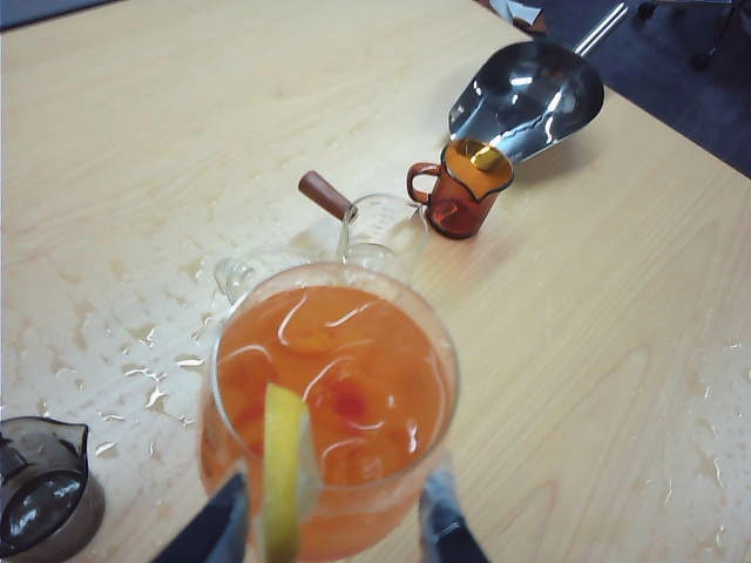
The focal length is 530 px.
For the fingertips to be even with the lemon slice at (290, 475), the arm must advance 0.6 cm.
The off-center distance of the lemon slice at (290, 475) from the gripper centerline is 0.9 cm to the left.
